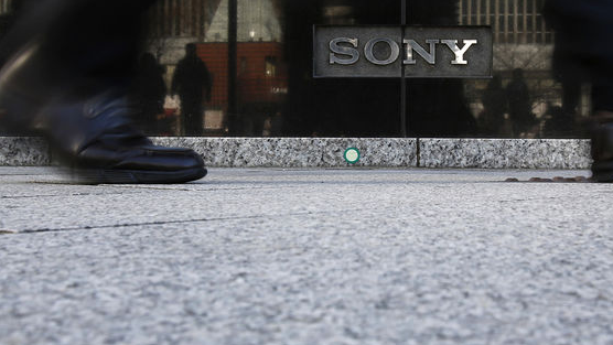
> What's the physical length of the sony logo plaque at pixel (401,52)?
1.8 feet
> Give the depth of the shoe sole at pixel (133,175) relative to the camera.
10.4 feet
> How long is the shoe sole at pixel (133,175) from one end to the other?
0.9 feet
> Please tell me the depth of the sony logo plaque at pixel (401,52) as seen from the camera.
15.3 feet
